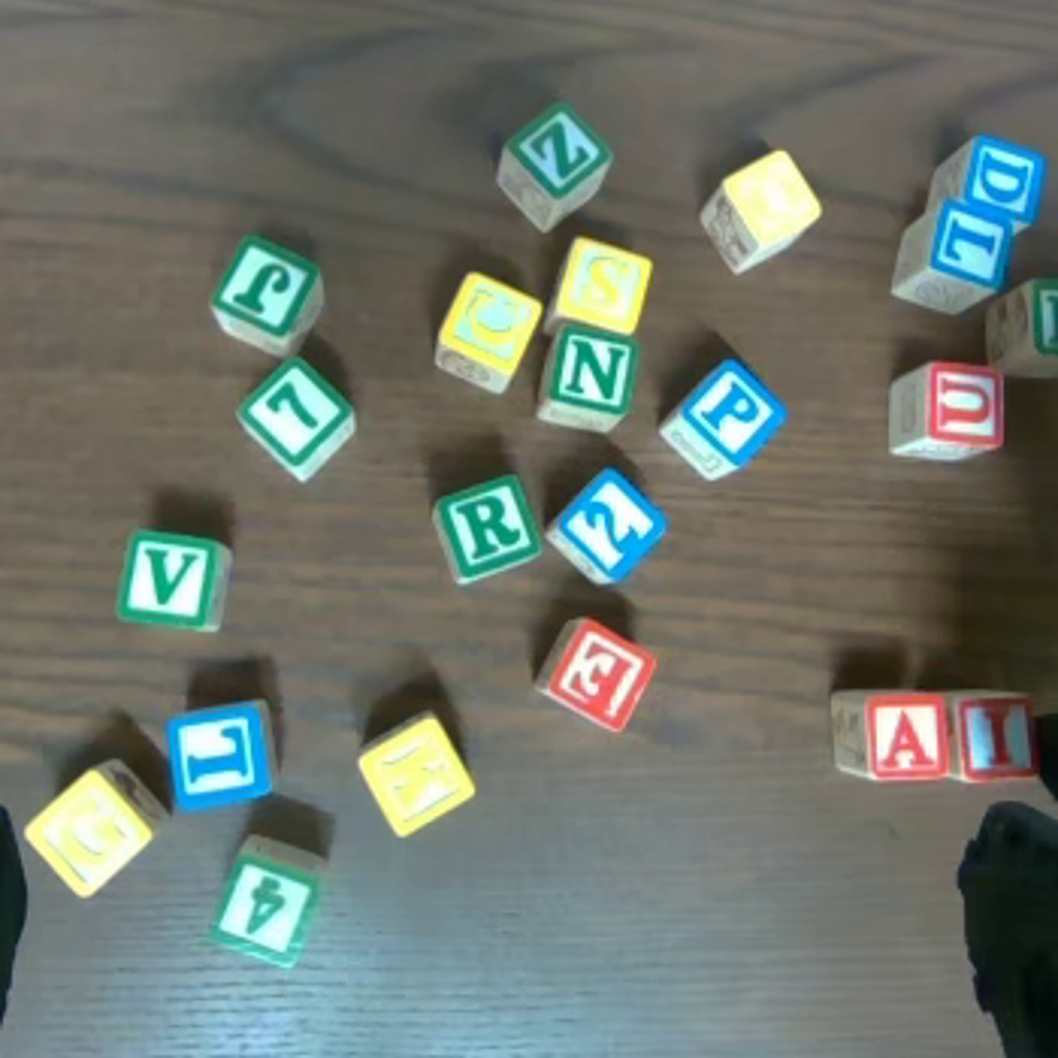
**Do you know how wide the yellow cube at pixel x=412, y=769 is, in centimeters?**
Somewhere near 3.1 centimeters.

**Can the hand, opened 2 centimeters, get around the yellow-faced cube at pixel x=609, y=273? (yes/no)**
no

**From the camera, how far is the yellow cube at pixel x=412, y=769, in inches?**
Close to 13.0 inches.

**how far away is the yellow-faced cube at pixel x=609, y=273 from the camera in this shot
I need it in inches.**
Somewhere near 14.1 inches.

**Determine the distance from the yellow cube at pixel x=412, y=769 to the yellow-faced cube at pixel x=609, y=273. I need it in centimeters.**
~18.9 centimeters

